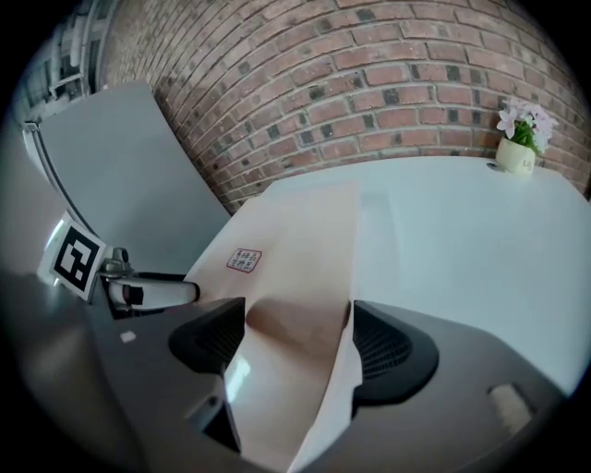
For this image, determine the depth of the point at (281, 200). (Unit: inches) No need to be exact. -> Roughly 6 in.
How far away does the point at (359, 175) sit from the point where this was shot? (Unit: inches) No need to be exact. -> Roughly 13 in.
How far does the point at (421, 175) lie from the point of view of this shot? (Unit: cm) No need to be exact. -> Roughly 24 cm.
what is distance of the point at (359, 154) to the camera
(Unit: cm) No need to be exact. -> Roughly 36 cm.
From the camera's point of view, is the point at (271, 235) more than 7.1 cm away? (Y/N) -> Y.
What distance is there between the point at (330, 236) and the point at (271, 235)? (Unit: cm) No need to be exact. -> Roughly 5 cm.
